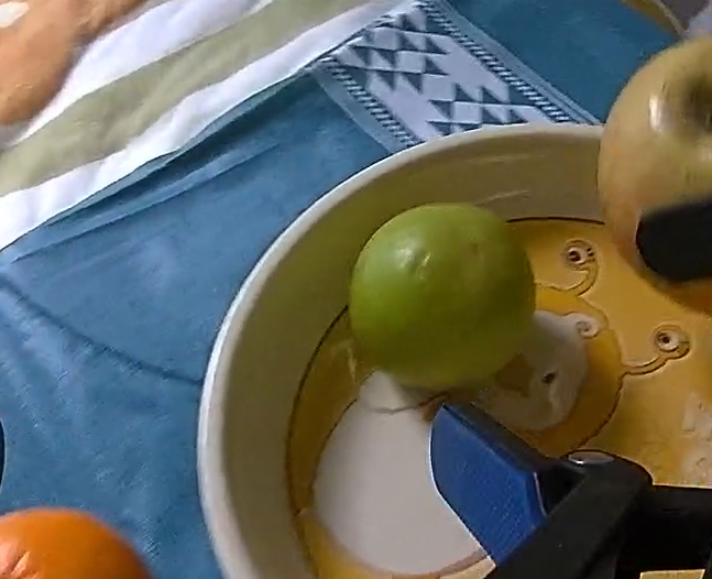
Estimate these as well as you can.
1. Quick one: depth of the bowl at (x=231, y=349)?
A: 44 cm
B: 22 cm
B
2. Quick one: depth of the spot at pixel (x=676, y=320)?
A: 25 cm
B: 16 cm
A
3. Quick one: depth of the spot at pixel (x=643, y=203)?
A: 49 cm
B: 19 cm
C: 31 cm
D: 12 cm
B
4. Quick one: depth of the spot at pixel (x=370, y=553)?
A: 22 cm
B: 13 cm
A
5. Quick one: depth of the spot at pixel (x=631, y=227)?
A: 37 cm
B: 70 cm
C: 20 cm
C
6. Quick one: depth of the spot at pixel (x=504, y=141)?
A: 27 cm
B: 50 cm
A
7. Estimate the camera's range to the spot at pixel (x=51, y=517).
A: 40 cm
B: 19 cm
B
8. Please report the distance between the lens and the spot at pixel (x=77, y=56).
A: 68 cm
B: 40 cm
A
